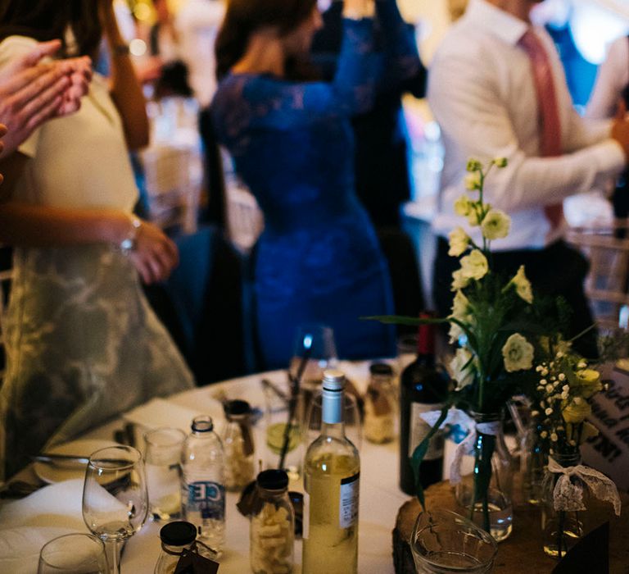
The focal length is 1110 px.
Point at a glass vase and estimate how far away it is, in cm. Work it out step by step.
Pixel: (489, 479)
Edge pixels: (489, 413), (497, 541)
Size in pixels = √((497 - 489)² + (541 - 413)²) = 128 px
Physical size ≈ 19.3 cm
Depth = focal length × physical size / size in pixels = 1110 × 19.3 / 128 = 167.4 cm
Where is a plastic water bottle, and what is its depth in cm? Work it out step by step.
Pixel: (204, 482)
Edge pixels: (199, 416), (219, 554)
Size in pixels = √((219 - 199)² + (554 - 416)²) = 139 px
Physical size ≈ 21.6 cm
Depth = focal length × physical size / size in pixels = 1110 × 21.6 / 139 = 172.5 cm
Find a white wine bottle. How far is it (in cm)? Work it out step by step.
Pixel: (332, 489)
Edge pixels: (330, 573), (333, 370)
Size in pixels = √((333 - 330)² + (573 - 370)²) = 203 px
Physical size ≈ 29.2 cm
Depth = focal length × physical size / size in pixels = 1110 × 29.2 / 203 = 159.7 cm
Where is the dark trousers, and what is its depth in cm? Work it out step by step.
Pixel: (542, 278)
Edge pixels: (436, 260), (585, 294)
Size in pixels = √((585 - 436)² + (294 - 260)²) = 153 px
Physical size ≈ 36.1 cm
Depth = focal length × physical size / size in pixels = 1110 × 36.1 / 153 = 261.9 cm
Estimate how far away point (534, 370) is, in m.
1.627
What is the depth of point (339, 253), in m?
2.803
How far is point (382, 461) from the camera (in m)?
2.004
